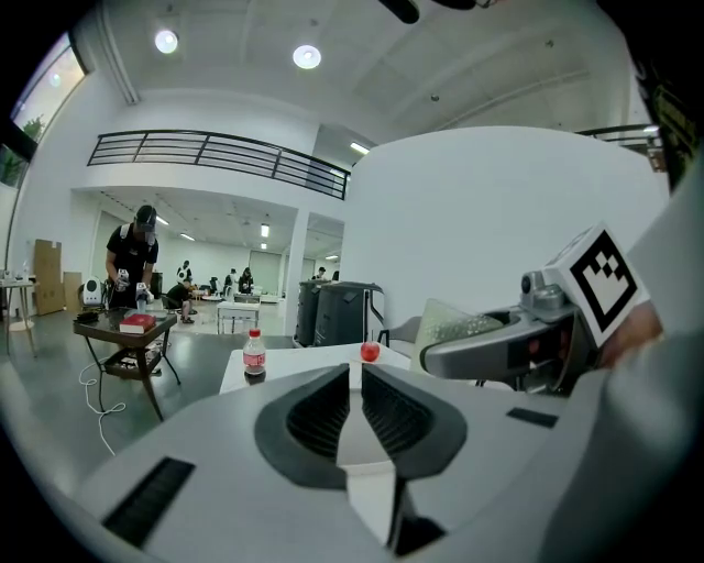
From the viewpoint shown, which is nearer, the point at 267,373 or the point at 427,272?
the point at 267,373

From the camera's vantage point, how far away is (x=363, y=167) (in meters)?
6.286

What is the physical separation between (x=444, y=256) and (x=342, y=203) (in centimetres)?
609.8

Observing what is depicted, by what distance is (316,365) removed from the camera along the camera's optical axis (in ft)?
3.984

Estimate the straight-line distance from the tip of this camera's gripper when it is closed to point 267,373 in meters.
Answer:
1.254

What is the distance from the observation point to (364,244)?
17.970 feet

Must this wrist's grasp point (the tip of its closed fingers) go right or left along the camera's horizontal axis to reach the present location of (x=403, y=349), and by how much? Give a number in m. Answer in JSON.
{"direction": "right", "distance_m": 1.098}

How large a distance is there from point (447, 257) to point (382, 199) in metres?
3.043

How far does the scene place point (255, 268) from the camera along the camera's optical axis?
1286.8cm

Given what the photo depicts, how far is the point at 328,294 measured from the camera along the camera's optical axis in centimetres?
363.8

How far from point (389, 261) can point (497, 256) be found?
8.439 feet

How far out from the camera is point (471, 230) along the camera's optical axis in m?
2.699

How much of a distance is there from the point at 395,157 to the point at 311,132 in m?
5.810

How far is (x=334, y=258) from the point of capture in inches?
549.44

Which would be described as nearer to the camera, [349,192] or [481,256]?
[481,256]

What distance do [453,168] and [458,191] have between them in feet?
2.204

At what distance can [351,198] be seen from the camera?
6735 mm

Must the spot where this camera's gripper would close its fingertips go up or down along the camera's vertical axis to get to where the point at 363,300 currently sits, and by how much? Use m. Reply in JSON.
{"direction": "down", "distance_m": 0.364}

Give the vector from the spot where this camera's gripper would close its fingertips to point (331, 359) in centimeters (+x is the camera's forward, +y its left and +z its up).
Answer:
(126.0, 21.0, -62.7)

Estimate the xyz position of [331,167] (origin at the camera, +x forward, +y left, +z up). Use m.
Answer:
(7.218, 1.140, 5.686)

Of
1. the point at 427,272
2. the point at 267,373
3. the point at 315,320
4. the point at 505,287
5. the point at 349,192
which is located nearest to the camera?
the point at 267,373

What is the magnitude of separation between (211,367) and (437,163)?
7982 mm

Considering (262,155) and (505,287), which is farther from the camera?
(262,155)

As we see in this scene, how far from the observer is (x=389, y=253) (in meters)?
4.420

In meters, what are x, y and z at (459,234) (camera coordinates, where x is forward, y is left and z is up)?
(2.888, -2.066, 0.934)

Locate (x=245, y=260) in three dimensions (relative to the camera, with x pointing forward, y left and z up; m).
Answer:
(12.529, 9.244, 1.863)

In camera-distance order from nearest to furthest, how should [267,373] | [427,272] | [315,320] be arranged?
[267,373] → [427,272] → [315,320]
